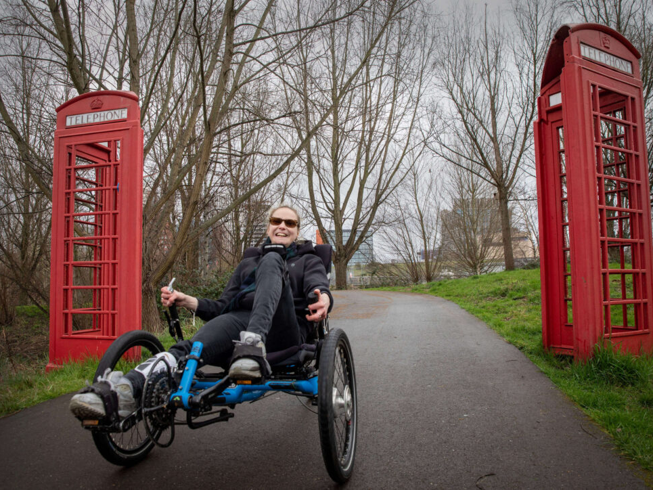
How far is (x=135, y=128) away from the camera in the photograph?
4.81 metres

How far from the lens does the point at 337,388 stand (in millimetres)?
2369

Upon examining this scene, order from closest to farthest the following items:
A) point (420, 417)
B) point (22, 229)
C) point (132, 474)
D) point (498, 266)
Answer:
point (132, 474) < point (420, 417) < point (22, 229) < point (498, 266)

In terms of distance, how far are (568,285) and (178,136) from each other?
7.75 m

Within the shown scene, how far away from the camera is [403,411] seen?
315 centimetres

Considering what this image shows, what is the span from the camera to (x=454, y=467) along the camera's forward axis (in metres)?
2.26

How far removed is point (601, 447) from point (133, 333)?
2.80 metres

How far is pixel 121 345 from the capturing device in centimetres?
223

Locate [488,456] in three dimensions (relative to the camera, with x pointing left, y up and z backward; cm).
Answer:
(-92, -120, -236)

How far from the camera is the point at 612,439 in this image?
2.53 m

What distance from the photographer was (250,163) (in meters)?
13.2

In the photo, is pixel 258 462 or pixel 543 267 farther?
pixel 543 267

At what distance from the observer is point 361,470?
226cm

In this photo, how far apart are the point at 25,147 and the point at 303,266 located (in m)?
6.31

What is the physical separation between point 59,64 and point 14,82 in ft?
10.2

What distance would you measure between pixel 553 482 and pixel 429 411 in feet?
3.68

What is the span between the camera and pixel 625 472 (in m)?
2.14

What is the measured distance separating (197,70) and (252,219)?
5.77m

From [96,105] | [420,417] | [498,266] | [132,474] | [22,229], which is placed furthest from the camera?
[498,266]

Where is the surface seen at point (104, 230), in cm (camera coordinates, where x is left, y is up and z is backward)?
(267, 18, -504)

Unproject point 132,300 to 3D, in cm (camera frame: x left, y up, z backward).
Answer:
(214, -62, -461)

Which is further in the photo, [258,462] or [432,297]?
[432,297]
